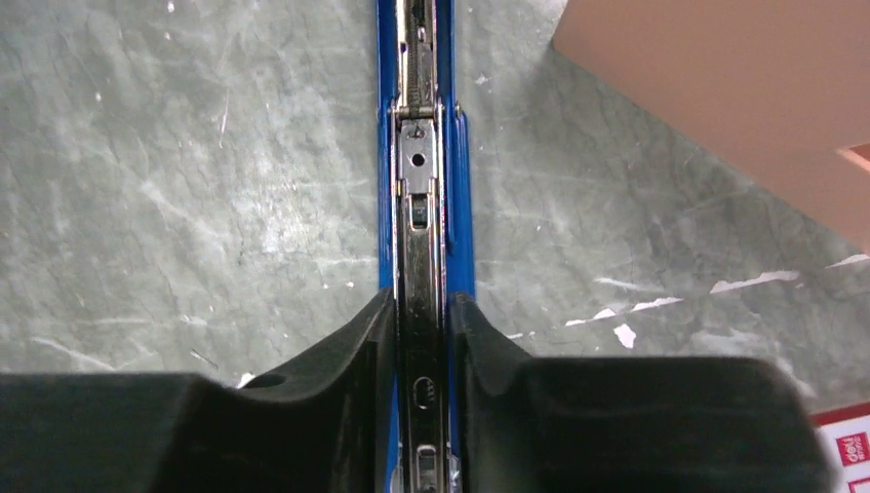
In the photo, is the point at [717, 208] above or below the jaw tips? Above.
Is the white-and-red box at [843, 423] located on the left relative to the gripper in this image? No.
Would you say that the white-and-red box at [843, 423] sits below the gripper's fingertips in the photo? Yes.
